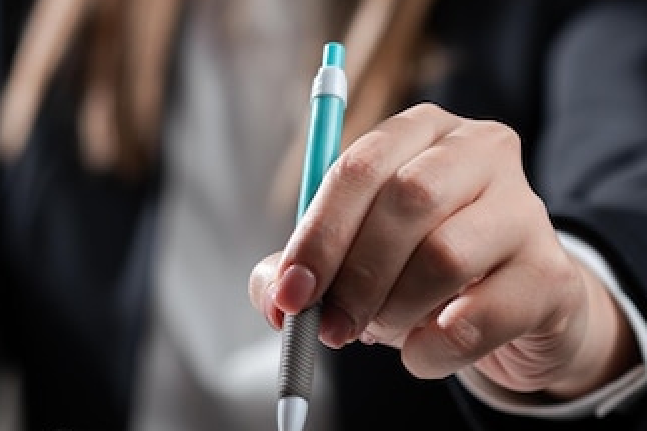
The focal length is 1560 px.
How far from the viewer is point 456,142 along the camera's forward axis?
376mm

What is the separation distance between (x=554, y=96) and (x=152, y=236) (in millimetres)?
218

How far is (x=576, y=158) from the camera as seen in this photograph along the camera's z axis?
2.15 feet

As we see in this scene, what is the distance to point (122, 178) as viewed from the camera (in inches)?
32.6

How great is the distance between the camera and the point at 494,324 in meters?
0.38

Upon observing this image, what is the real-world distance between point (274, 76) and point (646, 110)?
234 millimetres

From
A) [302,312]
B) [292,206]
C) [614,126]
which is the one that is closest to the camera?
[302,312]

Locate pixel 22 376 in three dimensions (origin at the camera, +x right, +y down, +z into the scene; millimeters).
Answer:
(-171, 91, 881)

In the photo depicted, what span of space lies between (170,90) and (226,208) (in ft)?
0.25

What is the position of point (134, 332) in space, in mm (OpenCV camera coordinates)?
(-98, 61, 806)

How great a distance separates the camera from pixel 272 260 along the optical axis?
360mm

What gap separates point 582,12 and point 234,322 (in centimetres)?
23

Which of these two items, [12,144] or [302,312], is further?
[12,144]

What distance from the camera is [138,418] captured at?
821mm

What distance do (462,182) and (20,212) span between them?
20.5 inches

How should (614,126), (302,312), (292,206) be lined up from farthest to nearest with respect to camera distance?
(292,206) > (614,126) > (302,312)

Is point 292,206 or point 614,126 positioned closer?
point 614,126

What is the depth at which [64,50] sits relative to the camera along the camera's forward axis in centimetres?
86

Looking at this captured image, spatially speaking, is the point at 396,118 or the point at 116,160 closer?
the point at 396,118

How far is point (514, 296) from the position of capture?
39cm

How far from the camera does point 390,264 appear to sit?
1.17 feet

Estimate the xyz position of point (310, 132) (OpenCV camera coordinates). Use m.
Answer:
(0.00, -0.02, 0.37)

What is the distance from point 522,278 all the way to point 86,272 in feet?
1.54
